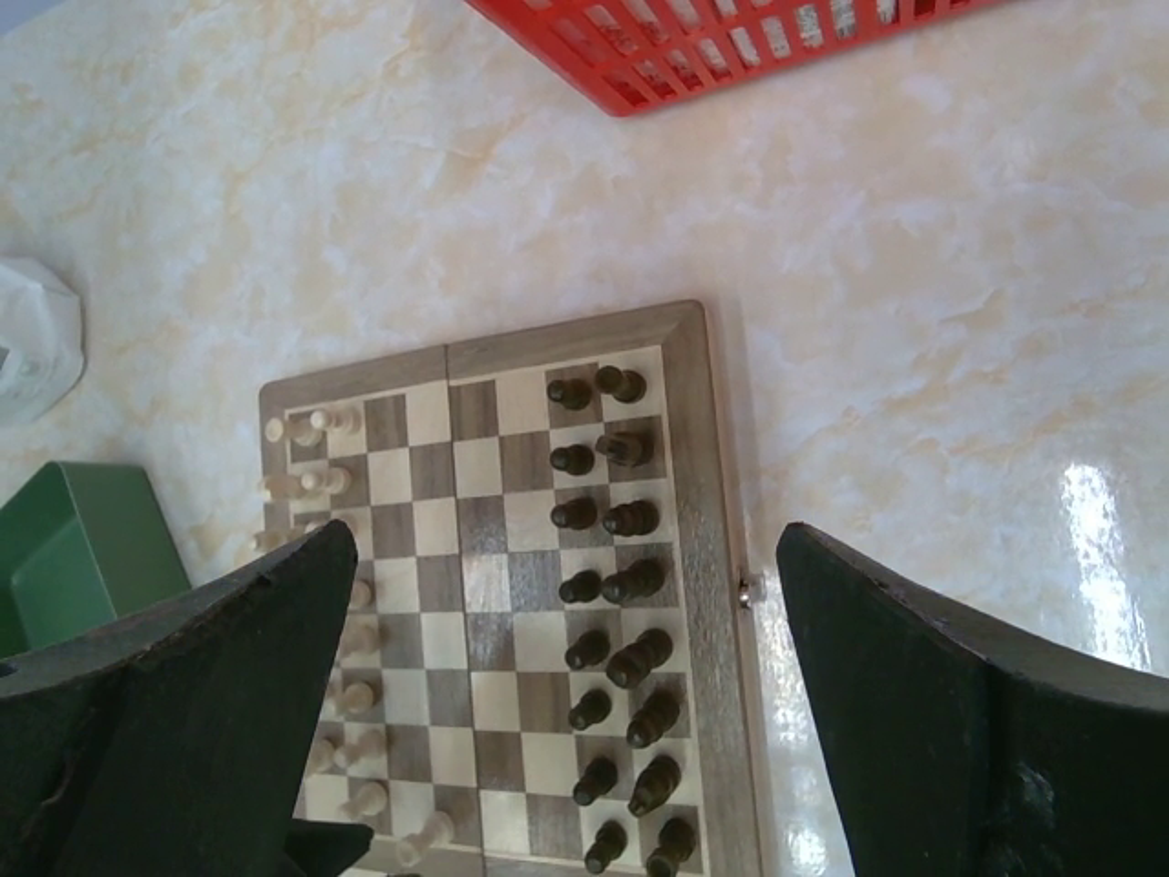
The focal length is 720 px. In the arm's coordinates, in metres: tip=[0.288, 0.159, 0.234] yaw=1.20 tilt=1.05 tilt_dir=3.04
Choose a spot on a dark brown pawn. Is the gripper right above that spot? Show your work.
Dark brown pawn: at (623, 384)
Spot straight below the gripper: (759, 534)
Error right in the image ≈ -0.052 m
Error up in the image ≈ 0.068 m
Image right, in the arm's axes = (cos(yaw), sin(yaw)) = (cos(1.20), sin(1.20)) = (0.362, 0.932)
Image up, in the arm's axes = (-sin(yaw), cos(yaw)) = (-0.932, 0.362)
Move = error right × image right + error up × image up = -0.052 × (0.362, 0.932) + 0.068 × (-0.932, 0.362) = (-0.082, -0.024) m
New position = tip + move = (0.288, 0.159) + (-0.082, -0.024) = (0.206, 0.135) m
Length of the move = √((-0.082)² + (-0.024)²) = 0.085 m
Lined up (within 0.02 m)? 0.085 ≥ 0.02, so no
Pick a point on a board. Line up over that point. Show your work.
Board: at (452, 494)
Spot straight below the gripper: (759, 534)
Error right in the image ≈ -0.159 m
Error up in the image ≈ 0.020 m
Image right, in the arm's axes = (cos(yaw), sin(yaw)) = (cos(1.20), sin(1.20)) = (0.362, 0.932)
Image up, in the arm's axes = (-sin(yaw), cos(yaw)) = (-0.932, 0.362)
Move = error right × image right + error up × image up = -0.159 × (0.362, 0.932) + 0.020 × (-0.932, 0.362) = (-0.076, -0.141) m
New position = tip + move = (0.288, 0.159) + (-0.076, -0.141) = (0.212, 0.018) m
Length of the move = √((-0.076)² + (-0.141)²) = 0.160 m
Lined up before moving (within 0.02 m)? 0.160 ≥ 0.02, so no
